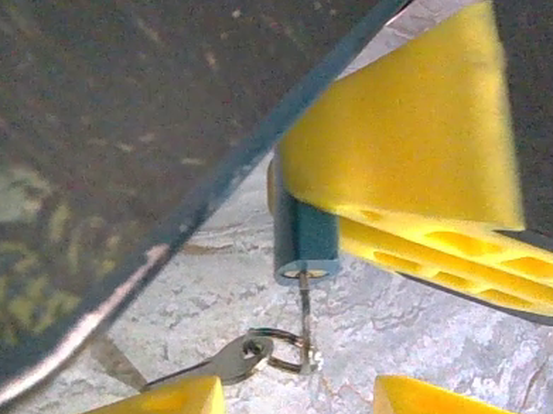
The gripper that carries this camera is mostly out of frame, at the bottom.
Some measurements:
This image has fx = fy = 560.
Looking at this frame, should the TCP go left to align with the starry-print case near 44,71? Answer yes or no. Yes
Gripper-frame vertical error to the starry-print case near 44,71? A correction of 6.3 cm up.
